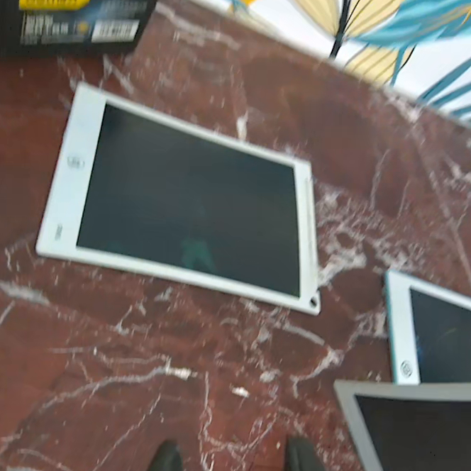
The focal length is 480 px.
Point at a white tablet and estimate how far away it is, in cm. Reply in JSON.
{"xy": [170, 201], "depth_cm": 42.1}
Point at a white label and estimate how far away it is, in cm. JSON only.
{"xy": [113, 30], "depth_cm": 42.9}
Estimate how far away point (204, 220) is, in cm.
42.9
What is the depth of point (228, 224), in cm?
43.8
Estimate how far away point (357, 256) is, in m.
0.503
